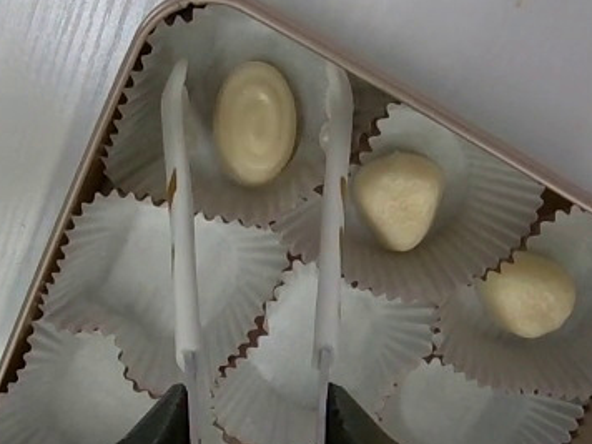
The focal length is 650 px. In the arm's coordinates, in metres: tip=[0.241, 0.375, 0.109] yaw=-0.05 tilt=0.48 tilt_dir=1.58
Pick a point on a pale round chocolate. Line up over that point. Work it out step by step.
Pale round chocolate: at (255, 123)
Spot straight below the gripper: (263, 291)
Offset right in the image ≈ -0.003 m
Offset up in the image ≈ 0.052 m
Image right, in the arm's axes = (cos(yaw), sin(yaw)) = (cos(-0.05), sin(-0.05)) = (0.999, -0.050)
Image up, in the arm's axes = (-sin(yaw), cos(yaw)) = (0.050, 0.999)
Move = offset right × image right + offset up × image up = -0.003 × (0.999, -0.050) + 0.052 × (0.050, 0.999) = (0.000, 0.052) m
Goal = tip + move = (0.241, 0.375) + (0.000, 0.052) = (0.241, 0.427) m
Distance to move = √(0.000² + 0.052²) = 0.052 m
Already lined up (within 0.02 m)? 0.052 ≥ 0.02, so no
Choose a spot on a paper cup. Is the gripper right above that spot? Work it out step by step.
Paper cup: at (576, 363)
Spot straight below the gripper: (263, 291)
Offset right in the image ≈ 0.110 m
Offset up in the image ≈ -0.028 m
Image right, in the arm's axes = (cos(yaw), sin(yaw)) = (cos(-0.05), sin(-0.05)) = (0.999, -0.050)
Image up, in the arm's axes = (-sin(yaw), cos(yaw)) = (0.050, 0.999)
Move = offset right × image right + offset up × image up = 0.110 × (0.999, -0.050) + (-0.028) × (0.050, 0.999) = (0.108, -0.033) m
Goal = tip + move = (0.241, 0.375) + (0.108, -0.033) = (0.349, 0.342) m
Distance to move = √(0.108² + (-0.033)²) = 0.113 m
Lined up (within 0.02 m)? 0.113 ≥ 0.02, so no
